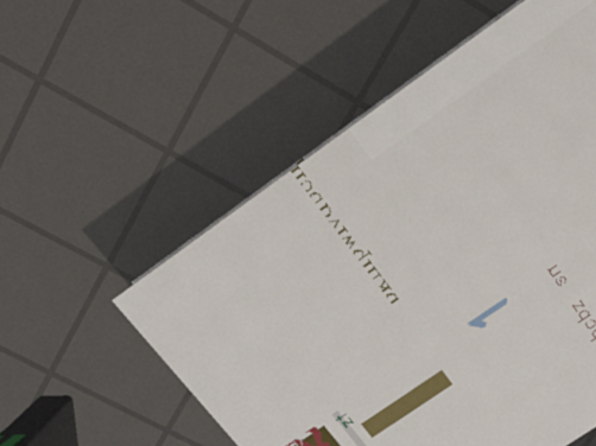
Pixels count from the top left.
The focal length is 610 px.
Q1. Figure out whether the book lies left or right of the hand.
A1. I'm going with right.

Q2. Report the horizontal and vertical correction that brings the gripper in line with point [115, 445].
A2. 8.5 centimeters left and 6.0 centimeters down, then it's aligned.

Q3. Robot, how far forward along the gripper's pointing direction is point [274, 405] from your fingertips?
A3. 7.1 centimeters from the fingertips.

Q4. how far do my fingers have to go to hit point [369, 18], each way
A4. 0.1 centimeters left, 7.6 centimeters up and 8.7 centimeters forward from the fingertips.

Q5. Side offset from my fingertips to point [274, 405]?
A5. Close to 3.0 centimeters left.

Q6. What is the depth value of the book?
A6. Around 17.5 centimeters.

Q7. how far till the fingertips are even with point [115, 445]
A7. Close to 8.7 centimeters.

